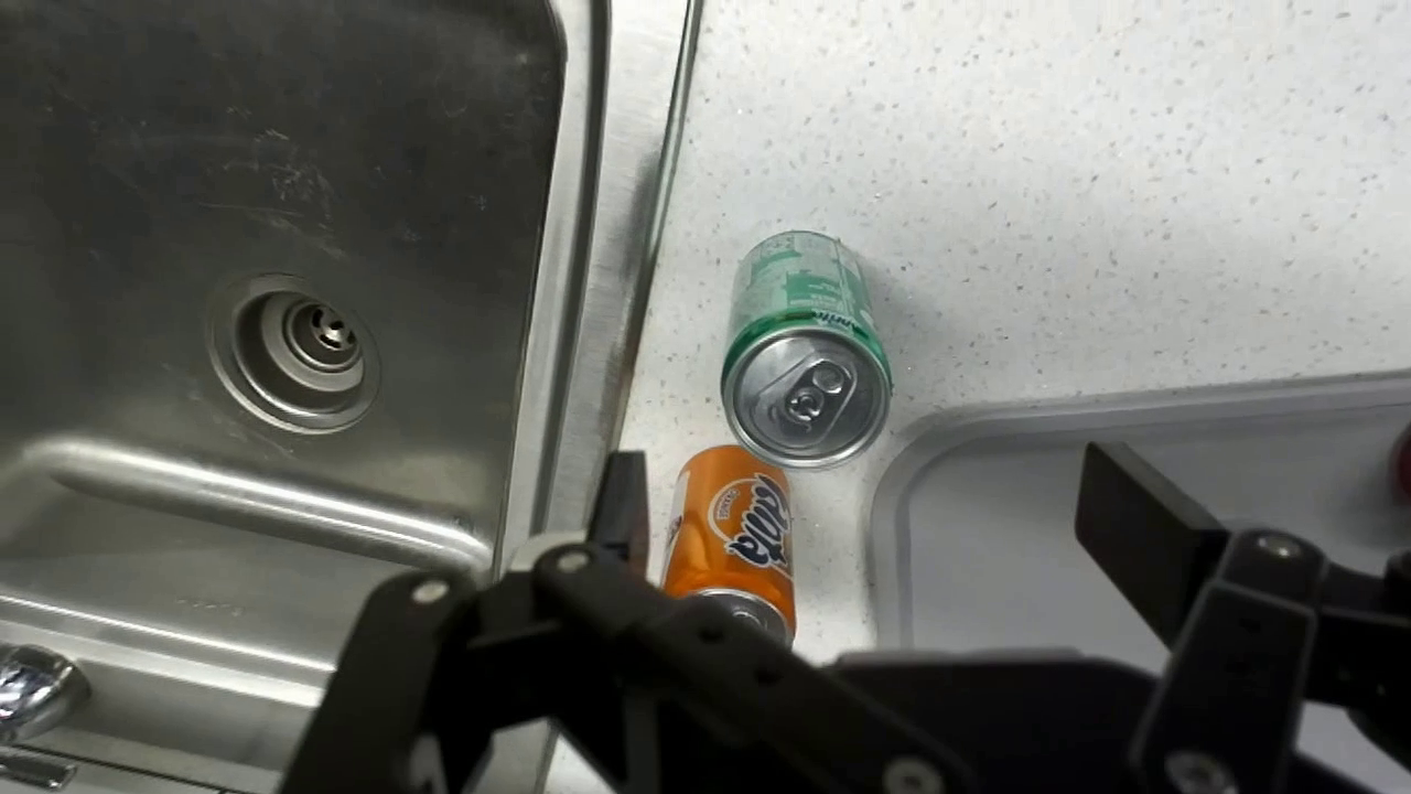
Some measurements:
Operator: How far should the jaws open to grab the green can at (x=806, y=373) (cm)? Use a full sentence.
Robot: The green can at (x=806, y=373) has a width of 5.2 cm.
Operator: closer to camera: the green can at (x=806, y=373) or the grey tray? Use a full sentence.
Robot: Weighing the green can at (x=806, y=373) against the grey tray for camera distance, the nearer is the green can.
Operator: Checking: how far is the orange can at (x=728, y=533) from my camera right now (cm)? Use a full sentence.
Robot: The orange can at (x=728, y=533) is at a depth of 32.7 cm.
